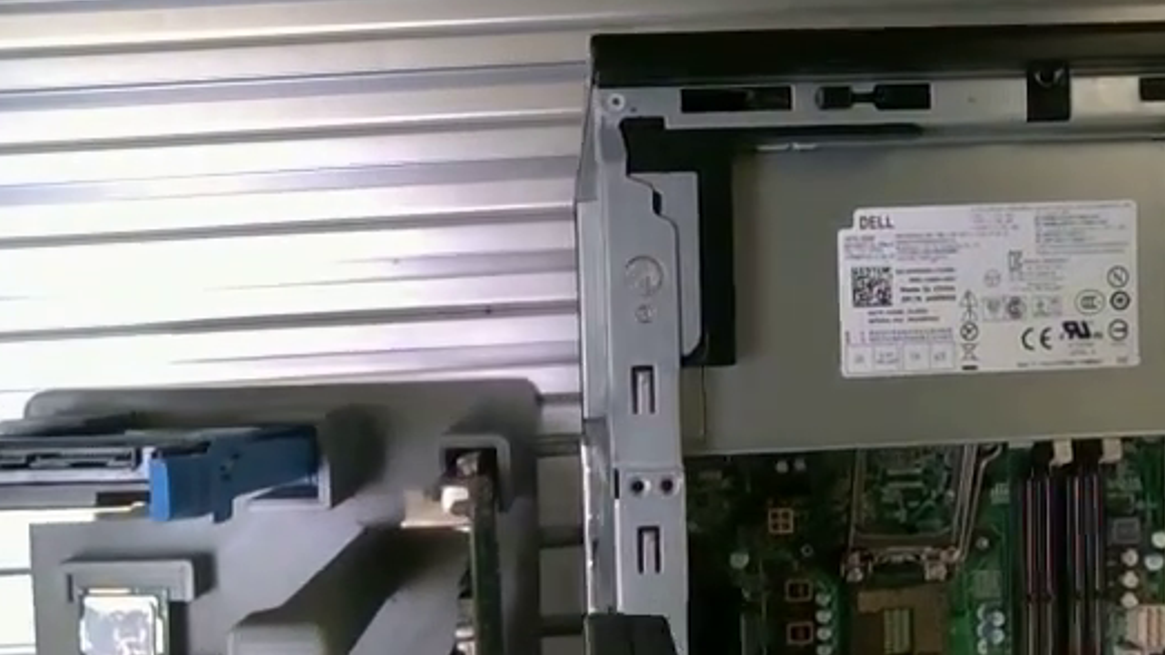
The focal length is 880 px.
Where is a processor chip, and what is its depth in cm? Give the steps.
Pixel: (121, 620)
Opposite edges: (79, 632), (165, 632)
Size in the image = 165 - 79 = 86 px
Real size ≈ 3.6 cm
Depth = focal length × real size / size in the image = 880 × 3.6 / 86 = 36.8 cm
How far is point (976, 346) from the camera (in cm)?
22.4
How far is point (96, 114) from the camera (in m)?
0.37
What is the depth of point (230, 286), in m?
0.38
